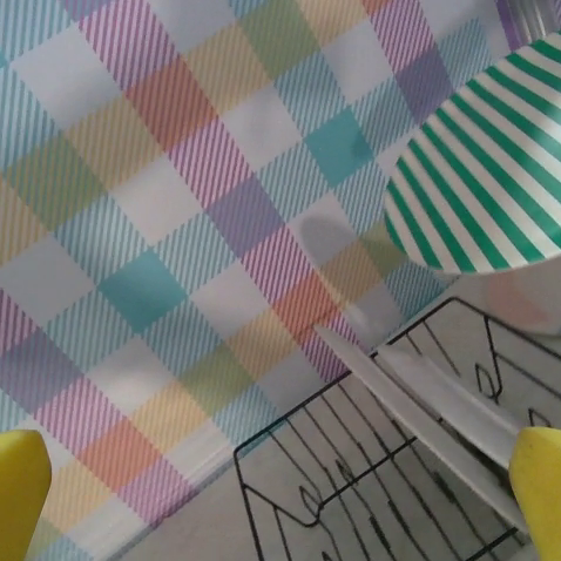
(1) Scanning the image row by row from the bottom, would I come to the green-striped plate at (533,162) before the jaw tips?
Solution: no
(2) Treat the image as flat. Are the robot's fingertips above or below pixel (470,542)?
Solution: above
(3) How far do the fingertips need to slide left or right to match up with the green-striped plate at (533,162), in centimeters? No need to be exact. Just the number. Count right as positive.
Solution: 19
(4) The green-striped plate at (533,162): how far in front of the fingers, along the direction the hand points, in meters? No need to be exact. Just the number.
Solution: 0.28
